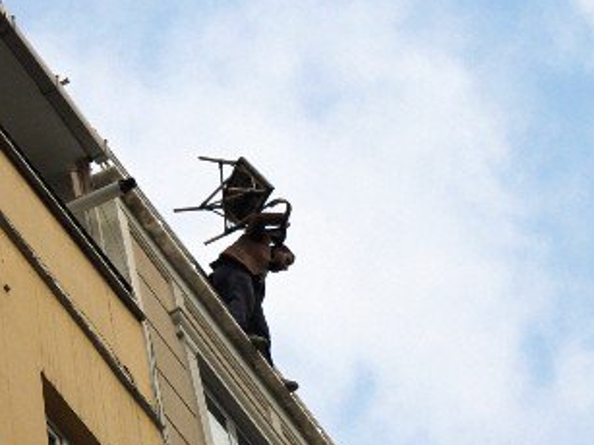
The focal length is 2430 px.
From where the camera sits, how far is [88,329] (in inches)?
791

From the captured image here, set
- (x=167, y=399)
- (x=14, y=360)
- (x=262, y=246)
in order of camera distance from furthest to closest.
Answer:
(x=262, y=246)
(x=167, y=399)
(x=14, y=360)

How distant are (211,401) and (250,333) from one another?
263 cm

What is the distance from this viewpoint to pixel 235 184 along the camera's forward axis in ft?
93.4

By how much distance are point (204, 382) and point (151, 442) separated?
2800mm

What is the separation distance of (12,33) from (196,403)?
13.2ft

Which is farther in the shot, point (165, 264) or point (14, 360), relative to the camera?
point (165, 264)

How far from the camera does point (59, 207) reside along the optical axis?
20.9 meters

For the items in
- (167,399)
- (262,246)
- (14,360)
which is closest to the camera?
(14,360)

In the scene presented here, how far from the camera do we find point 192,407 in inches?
868

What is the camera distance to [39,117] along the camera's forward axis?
23832 millimetres

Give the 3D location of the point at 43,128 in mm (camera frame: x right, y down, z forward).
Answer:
(-2502, -927, 23957)

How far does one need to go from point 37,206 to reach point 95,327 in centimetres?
114

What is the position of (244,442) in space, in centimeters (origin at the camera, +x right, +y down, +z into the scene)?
(-51, 214, 2368)

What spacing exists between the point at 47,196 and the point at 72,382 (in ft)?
7.23

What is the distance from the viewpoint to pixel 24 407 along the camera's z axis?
17806 millimetres

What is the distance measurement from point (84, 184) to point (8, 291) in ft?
18.2

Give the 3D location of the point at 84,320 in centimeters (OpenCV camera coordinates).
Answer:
(-176, 81, 2011)

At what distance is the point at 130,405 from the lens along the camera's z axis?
800 inches

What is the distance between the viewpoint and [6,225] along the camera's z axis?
1915cm

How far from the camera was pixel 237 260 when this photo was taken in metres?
27.0

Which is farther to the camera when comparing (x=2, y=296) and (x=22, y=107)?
(x=22, y=107)

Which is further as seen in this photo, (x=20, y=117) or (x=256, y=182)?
(x=256, y=182)
